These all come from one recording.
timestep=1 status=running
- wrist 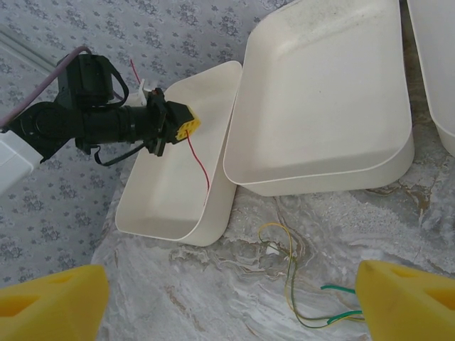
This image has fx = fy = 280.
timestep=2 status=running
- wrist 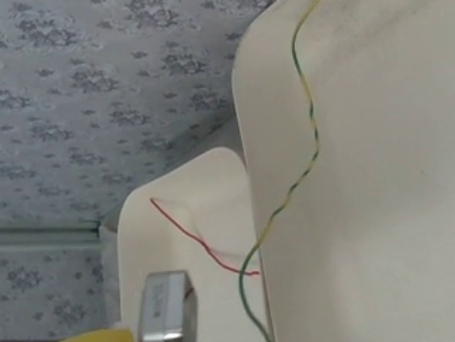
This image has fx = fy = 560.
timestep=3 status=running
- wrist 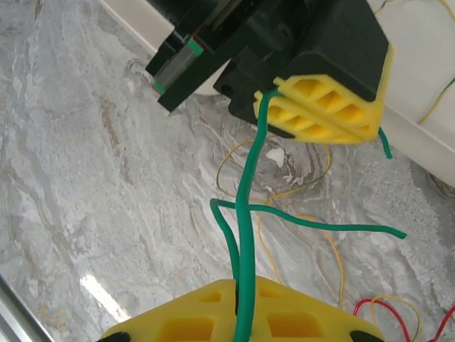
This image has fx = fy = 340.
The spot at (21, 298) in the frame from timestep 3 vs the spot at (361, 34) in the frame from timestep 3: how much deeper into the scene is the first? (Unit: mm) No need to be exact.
233 millimetres.
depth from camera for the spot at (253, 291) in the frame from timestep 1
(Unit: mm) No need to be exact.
Around 397 millimetres.
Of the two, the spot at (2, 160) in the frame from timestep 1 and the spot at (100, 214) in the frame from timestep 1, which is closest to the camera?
That's the spot at (2, 160) in the frame from timestep 1.
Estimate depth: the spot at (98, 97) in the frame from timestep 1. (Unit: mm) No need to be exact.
Estimated at 393 millimetres.
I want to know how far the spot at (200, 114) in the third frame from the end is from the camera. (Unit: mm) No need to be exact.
676 millimetres, roughly.
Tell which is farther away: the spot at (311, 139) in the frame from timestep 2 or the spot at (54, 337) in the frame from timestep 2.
The spot at (54, 337) in the frame from timestep 2 is further away.
